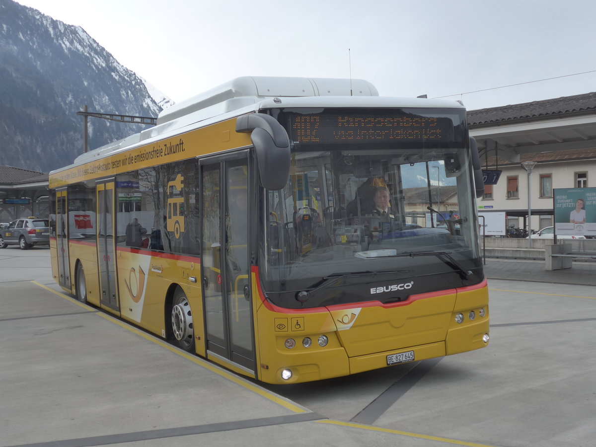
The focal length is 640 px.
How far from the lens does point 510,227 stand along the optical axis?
44625 millimetres

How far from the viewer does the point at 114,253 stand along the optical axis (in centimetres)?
1047

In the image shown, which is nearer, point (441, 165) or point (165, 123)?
point (441, 165)

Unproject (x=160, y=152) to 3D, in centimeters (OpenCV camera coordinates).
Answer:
(-185, -96, 852)

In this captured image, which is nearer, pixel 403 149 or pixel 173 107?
pixel 403 149

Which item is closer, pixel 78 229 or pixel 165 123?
pixel 165 123

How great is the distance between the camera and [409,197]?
6.24m

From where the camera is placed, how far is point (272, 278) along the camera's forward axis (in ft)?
18.7

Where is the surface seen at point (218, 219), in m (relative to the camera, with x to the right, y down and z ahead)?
(-0.84, -0.04, 6.71)

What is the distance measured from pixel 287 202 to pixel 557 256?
14.7m

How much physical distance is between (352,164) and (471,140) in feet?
5.27

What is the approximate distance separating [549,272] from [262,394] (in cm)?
1453

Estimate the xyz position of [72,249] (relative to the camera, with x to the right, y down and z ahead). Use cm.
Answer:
(-476, 54, 1342)

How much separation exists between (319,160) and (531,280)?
12022 millimetres

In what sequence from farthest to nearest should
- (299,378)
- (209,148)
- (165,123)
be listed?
(165,123) → (209,148) → (299,378)

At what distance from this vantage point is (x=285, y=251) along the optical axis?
570cm

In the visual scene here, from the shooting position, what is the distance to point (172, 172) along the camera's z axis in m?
8.08

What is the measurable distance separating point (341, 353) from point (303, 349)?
362 mm

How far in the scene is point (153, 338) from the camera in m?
8.95

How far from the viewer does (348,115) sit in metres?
6.05

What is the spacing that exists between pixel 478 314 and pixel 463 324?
0.23m

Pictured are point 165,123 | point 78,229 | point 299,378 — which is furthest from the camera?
point 78,229

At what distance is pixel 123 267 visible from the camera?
10086 millimetres
